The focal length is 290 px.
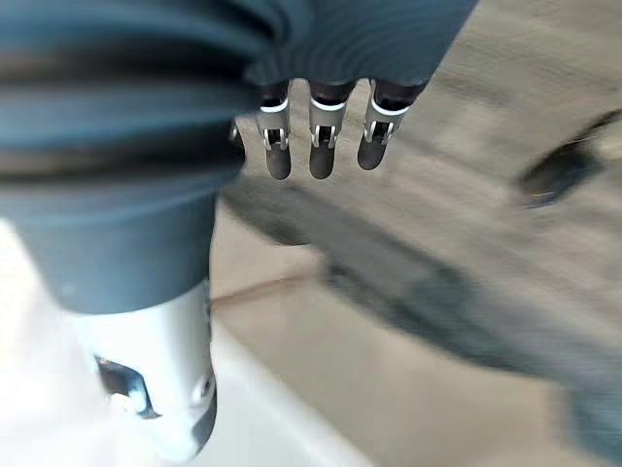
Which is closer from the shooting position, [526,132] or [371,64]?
[371,64]

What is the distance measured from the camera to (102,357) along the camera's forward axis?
0.227 feet

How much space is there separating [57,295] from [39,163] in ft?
0.098

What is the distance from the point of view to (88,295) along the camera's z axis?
61 mm

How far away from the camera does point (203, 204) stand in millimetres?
63

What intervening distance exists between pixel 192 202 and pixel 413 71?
68 millimetres

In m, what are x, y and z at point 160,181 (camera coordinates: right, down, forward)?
(-0.026, -0.012, 0.053)

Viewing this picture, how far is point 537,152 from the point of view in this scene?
49.7 centimetres

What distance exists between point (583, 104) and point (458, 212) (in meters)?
0.247

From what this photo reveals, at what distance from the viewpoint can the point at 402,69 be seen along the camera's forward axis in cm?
7.8

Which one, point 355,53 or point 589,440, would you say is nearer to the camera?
point 355,53

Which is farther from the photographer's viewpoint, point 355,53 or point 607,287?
point 607,287

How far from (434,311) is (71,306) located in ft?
2.008

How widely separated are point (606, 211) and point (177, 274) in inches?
25.88

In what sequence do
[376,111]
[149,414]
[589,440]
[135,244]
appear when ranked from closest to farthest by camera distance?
[135,244] → [149,414] → [376,111] → [589,440]

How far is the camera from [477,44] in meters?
0.524

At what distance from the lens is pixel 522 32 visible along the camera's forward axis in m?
0.492

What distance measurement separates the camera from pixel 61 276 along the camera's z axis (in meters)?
0.057

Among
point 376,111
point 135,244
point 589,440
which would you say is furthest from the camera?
point 589,440

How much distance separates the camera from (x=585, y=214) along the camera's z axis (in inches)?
18.81

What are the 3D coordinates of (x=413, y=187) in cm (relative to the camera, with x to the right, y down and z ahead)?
(22.2, -11.6, 58.9)

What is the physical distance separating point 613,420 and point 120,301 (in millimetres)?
720

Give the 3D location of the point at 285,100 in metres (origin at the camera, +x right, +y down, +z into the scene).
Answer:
(-0.008, -0.065, 0.132)
